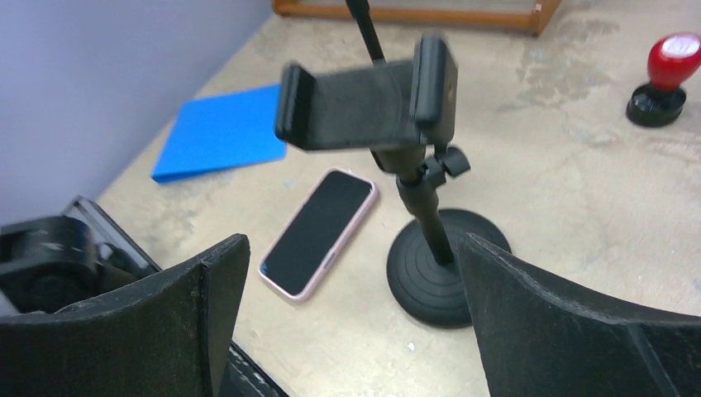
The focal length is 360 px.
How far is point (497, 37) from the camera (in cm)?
46.3
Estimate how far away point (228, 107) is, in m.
0.59
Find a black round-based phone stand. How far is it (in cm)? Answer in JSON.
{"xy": [424, 281], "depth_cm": 31.8}
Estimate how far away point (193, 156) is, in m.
0.55
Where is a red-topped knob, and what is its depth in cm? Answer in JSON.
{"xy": [675, 53], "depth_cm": 27.8}
